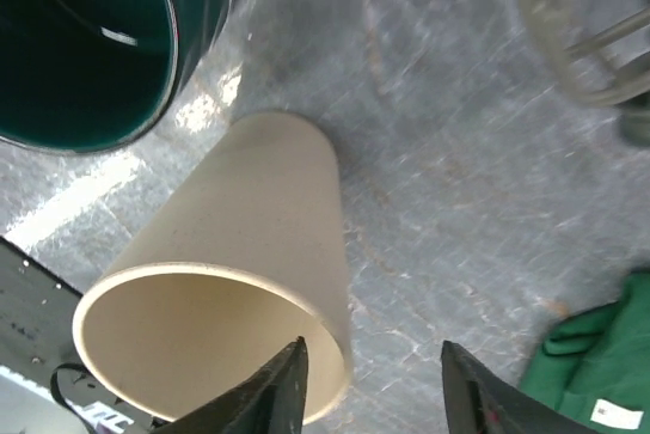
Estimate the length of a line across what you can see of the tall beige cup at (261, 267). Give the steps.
True size ≈ 6.9 cm
Opposite edges: (110, 267), (345, 267)
Size in pixels = 345 − 110 = 235 px
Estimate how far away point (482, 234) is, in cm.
27.5
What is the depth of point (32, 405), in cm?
40.2
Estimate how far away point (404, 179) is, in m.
0.250
